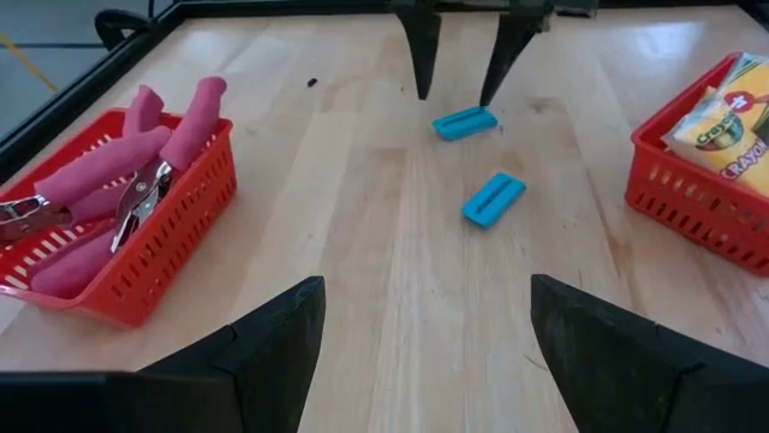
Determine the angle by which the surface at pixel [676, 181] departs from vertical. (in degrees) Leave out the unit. 6
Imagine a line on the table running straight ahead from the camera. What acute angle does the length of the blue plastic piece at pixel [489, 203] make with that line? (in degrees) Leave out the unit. 49
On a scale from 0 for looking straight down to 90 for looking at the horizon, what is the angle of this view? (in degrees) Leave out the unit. 42
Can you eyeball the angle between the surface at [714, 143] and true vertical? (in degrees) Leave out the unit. 29
